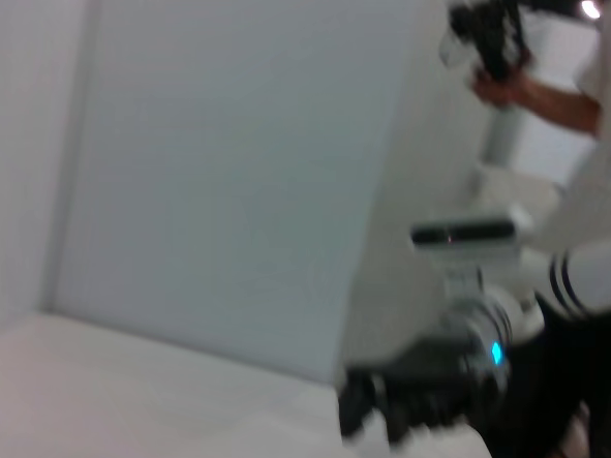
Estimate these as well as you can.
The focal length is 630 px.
1. From the camera's viewpoint, is pixel (122, 437) closer in than pixel (601, 141)? Write 1 for yes and 0 for no.
1
2. Report the depth value at pixel (185, 436). Use inches.
Around 23.0 in.
3. Could you estimate how far pixel (96, 125) is from the camera in inches?
Around 30.6 in.
4. Tell me how far into the scene pixel (120, 75) sits, measured from the camera. Use inches.
Around 30.3 in.
5. Pixel (182, 189): more than 14 in from the lens or not? Write 1 for yes and 0 for no.
1
6. Tell me how far into the scene pixel (79, 216) sits, measured from the camera. Use inches.
Around 31.3 in.
